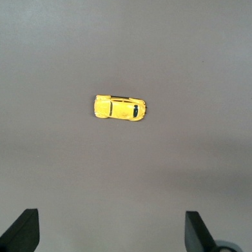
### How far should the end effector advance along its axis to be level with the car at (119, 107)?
34.2cm

